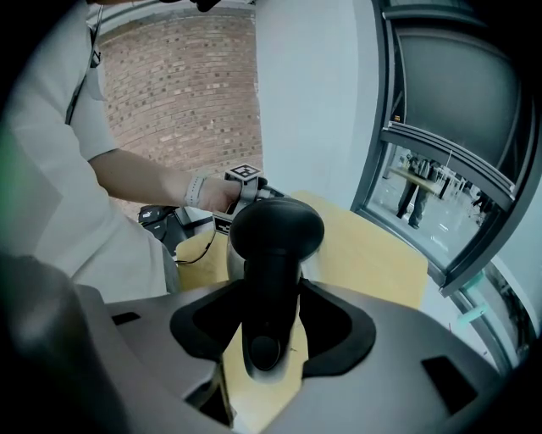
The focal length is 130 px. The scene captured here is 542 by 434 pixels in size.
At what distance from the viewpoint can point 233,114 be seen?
3.629 ft

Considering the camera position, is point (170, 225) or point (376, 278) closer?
point (376, 278)

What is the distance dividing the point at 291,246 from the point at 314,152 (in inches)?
34.38

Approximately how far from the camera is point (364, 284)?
25.5 cm

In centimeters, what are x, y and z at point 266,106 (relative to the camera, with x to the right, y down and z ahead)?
(-5.1, -111.1, 104.9)

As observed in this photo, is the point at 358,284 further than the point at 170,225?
No

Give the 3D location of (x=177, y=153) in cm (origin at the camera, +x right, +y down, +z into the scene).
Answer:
(-94.5, -64.0, 104.5)

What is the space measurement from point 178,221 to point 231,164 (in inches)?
33.43

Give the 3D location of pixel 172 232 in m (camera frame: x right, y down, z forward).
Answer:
(-0.916, 0.140, 1.012)

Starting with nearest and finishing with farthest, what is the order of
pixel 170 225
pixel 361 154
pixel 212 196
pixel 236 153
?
pixel 212 196
pixel 361 154
pixel 170 225
pixel 236 153

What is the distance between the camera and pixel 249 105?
1.124 metres

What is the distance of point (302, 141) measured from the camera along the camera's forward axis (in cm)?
84.4

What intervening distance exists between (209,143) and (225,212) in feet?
4.339

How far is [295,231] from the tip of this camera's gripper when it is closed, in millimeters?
50

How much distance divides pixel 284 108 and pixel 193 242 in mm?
1134

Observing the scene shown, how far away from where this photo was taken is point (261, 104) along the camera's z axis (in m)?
1.114

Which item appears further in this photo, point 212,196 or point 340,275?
point 340,275

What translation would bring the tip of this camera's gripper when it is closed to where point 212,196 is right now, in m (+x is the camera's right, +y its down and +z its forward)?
(-0.100, -0.092, 0.116)

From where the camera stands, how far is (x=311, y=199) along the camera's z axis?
55.3 cm

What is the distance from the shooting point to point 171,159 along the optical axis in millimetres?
1043

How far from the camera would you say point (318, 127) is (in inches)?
26.43

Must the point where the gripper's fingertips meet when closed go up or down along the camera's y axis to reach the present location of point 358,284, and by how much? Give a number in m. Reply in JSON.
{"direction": "down", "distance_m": 0.111}

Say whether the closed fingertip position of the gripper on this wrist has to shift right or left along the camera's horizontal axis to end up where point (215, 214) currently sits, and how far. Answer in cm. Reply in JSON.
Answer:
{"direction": "left", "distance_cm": 8.5}

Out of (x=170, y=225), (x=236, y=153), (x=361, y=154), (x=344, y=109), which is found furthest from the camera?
(x=236, y=153)

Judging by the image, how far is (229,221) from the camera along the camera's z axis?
0.662 ft

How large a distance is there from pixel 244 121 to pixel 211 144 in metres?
0.439

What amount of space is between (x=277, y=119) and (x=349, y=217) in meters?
1.066
